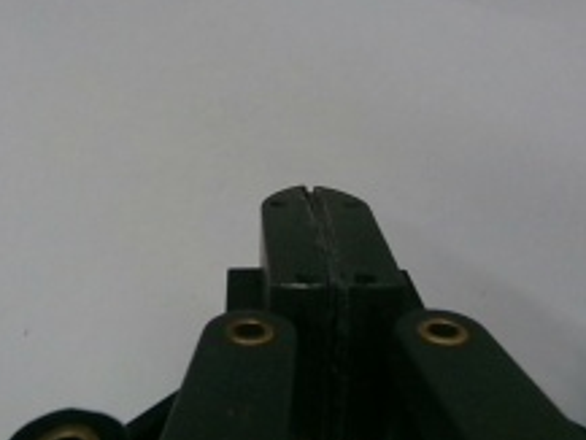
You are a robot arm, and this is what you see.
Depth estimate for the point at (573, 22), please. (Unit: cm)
approx. 21 cm
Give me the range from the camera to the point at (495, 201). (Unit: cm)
approx. 17 cm
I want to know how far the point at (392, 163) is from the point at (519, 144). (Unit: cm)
approx. 4 cm
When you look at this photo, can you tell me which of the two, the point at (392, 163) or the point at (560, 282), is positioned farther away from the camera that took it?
the point at (392, 163)
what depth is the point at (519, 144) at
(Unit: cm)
approx. 18 cm
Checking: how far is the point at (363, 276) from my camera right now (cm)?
approx. 8 cm
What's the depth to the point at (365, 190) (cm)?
approx. 17 cm
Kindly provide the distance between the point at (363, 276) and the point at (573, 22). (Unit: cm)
approx. 18 cm
